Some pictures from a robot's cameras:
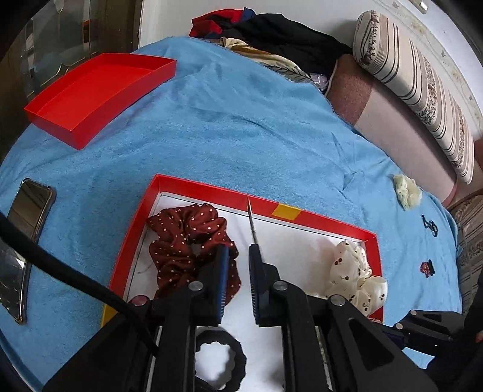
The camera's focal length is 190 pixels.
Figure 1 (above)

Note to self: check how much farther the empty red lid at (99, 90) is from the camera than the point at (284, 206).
5 centimeters.
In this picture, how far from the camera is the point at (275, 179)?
21 centimeters.
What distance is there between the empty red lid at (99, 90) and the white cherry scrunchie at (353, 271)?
44 centimeters.
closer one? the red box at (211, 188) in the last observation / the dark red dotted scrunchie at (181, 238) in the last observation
The dark red dotted scrunchie.
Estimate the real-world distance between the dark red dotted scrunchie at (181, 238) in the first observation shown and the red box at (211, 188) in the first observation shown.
5 centimeters.
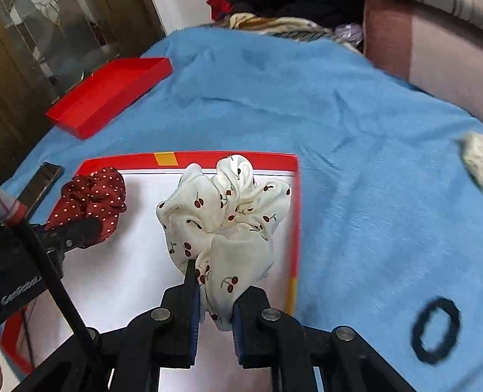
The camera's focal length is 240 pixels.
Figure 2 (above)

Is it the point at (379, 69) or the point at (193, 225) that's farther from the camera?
The point at (379, 69).
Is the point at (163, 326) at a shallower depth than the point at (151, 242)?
Yes.
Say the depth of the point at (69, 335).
15 centimeters.
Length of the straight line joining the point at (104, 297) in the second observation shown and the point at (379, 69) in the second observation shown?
57 centimeters.
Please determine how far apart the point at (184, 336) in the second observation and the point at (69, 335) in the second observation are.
18 centimeters.
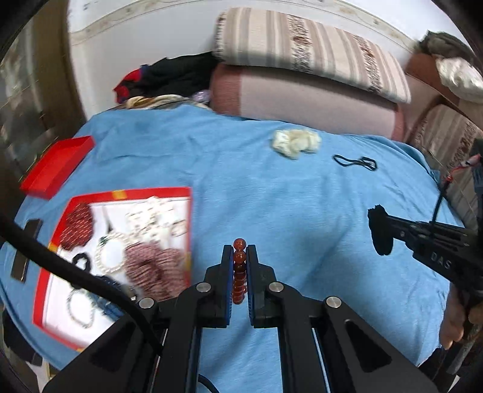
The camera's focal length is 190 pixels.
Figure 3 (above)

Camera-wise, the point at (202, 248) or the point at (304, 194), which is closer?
The point at (202, 248).
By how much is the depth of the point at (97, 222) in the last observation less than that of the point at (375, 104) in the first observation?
12 centimeters.
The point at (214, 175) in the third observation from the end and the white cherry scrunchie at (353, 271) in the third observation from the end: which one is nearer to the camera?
The white cherry scrunchie at (353, 271) in the third observation from the end.
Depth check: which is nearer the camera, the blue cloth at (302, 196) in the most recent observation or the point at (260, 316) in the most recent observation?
The point at (260, 316) in the most recent observation.
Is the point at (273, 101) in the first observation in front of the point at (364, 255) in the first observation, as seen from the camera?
No.
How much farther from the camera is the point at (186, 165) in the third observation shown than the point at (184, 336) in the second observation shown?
30 centimeters.
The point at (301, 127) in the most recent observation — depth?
54 centimeters.
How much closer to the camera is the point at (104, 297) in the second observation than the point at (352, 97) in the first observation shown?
21 centimeters.
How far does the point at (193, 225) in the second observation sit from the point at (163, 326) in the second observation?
5 centimeters.
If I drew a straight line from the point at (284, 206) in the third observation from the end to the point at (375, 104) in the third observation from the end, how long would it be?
48 centimeters.
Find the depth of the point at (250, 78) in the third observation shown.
49 centimeters.
